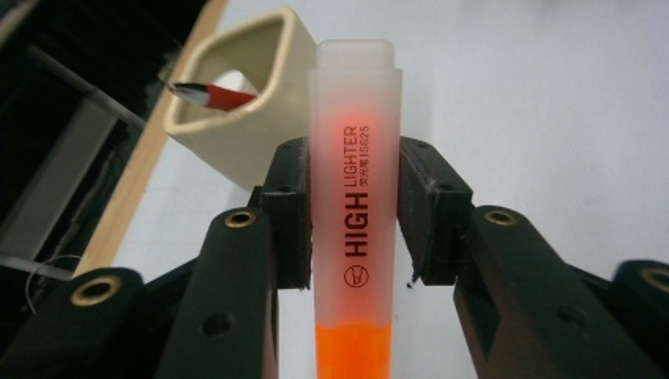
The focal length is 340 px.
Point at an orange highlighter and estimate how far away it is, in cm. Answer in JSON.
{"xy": [354, 76], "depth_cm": 8.3}
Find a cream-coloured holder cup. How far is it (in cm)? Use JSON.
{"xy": [265, 48], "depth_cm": 22.0}
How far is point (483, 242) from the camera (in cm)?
6.9
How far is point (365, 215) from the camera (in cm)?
9.0
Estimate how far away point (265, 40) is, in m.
0.214
